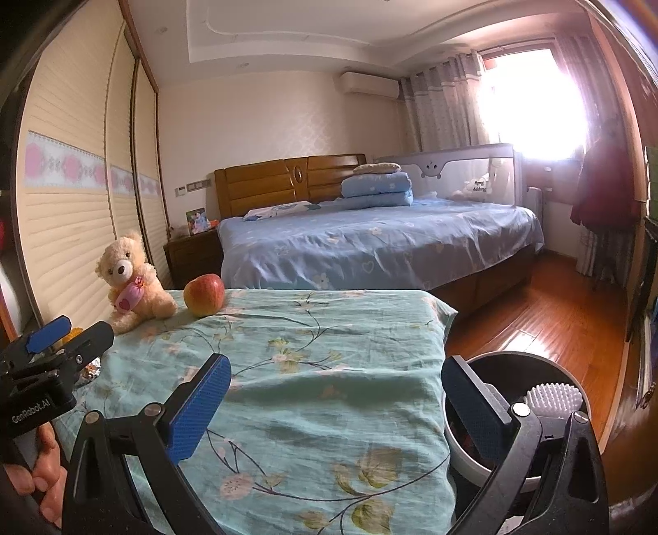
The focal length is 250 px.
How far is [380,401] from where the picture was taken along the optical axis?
0.234 metres

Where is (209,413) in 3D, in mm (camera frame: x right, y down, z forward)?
(-51, 54, 85)

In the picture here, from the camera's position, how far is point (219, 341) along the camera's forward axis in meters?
0.380

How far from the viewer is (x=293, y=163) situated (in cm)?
247.9

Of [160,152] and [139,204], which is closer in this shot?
[139,204]

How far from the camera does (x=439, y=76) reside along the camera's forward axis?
203.3 cm

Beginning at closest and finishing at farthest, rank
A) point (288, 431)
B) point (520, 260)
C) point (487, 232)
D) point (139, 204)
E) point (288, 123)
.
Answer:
point (288, 431)
point (487, 232)
point (520, 260)
point (139, 204)
point (288, 123)

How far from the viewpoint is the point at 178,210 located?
2.118 meters

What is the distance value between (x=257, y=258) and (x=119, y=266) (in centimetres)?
37.1

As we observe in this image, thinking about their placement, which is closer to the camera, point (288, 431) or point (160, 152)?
point (288, 431)

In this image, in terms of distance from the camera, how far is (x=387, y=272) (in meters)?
0.755

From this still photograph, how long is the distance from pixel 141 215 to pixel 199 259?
74.2 cm

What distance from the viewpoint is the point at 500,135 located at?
1804 millimetres

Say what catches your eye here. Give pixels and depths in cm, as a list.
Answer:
- bin [503, 374]: 28.4 cm

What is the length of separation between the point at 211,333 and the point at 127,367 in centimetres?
17.8

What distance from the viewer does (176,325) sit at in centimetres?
44.5

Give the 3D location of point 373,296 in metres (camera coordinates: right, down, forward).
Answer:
(0.072, 0.026, 0.459)

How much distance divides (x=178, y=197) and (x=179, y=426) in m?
2.670
